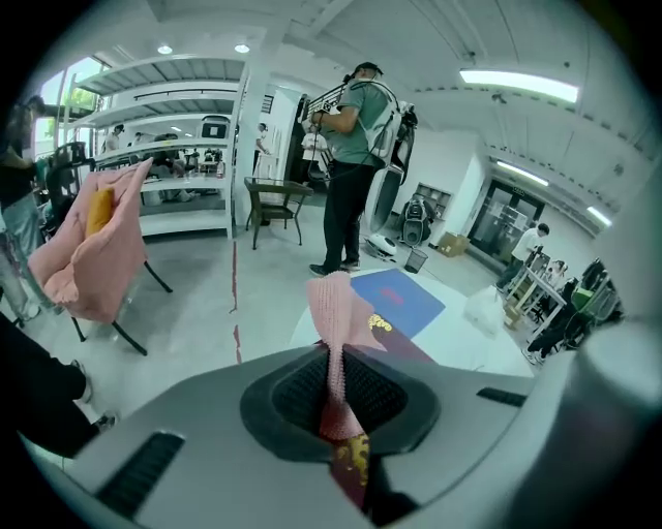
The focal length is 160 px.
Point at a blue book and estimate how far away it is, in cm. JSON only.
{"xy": [396, 297], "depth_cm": 28.0}
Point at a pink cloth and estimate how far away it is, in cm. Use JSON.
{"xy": [341, 314], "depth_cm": 10.9}
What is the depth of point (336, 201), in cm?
101.6
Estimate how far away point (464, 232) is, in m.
3.388
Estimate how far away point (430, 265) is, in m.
2.236
